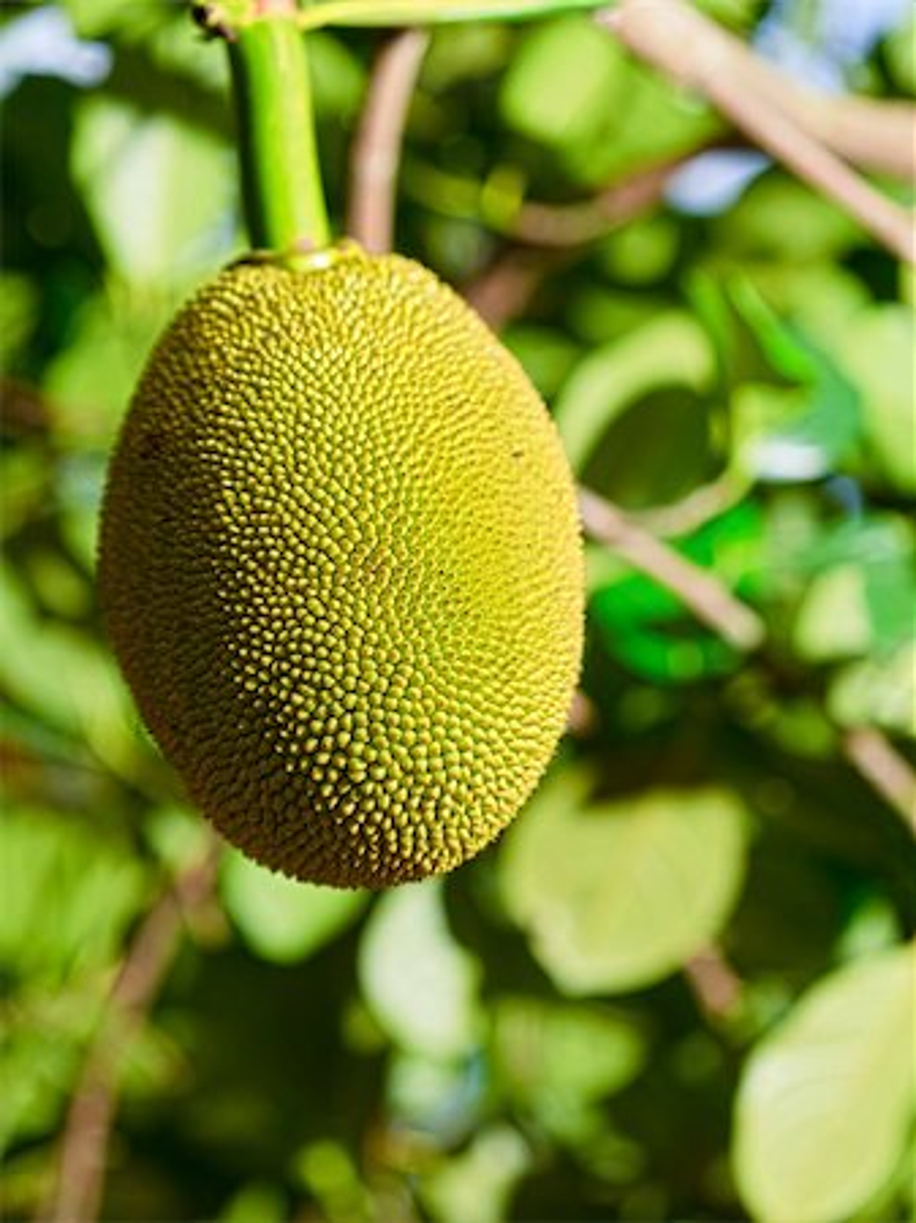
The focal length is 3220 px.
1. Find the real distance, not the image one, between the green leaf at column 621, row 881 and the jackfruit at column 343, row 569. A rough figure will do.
about 0.5 m
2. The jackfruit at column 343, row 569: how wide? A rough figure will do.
about 0.2 m
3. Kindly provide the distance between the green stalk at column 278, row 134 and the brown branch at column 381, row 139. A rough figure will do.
about 0.2 m
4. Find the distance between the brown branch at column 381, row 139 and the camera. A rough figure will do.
about 1.7 m
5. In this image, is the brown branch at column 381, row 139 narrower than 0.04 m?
yes
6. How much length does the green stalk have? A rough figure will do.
about 0.1 m
